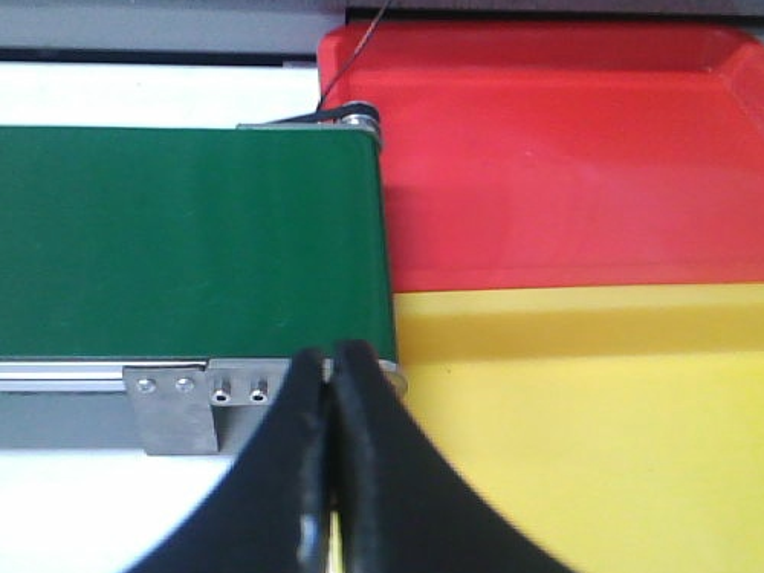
(1) If the red tray at (x=560, y=155) were pushed a little toward the left edge of the frame, would it get farther from the centre?
Solution: no
(2) If the left and right halves of the photo were swapped, would the part of the red tray at (x=560, y=155) end up in the left half?
Solution: yes
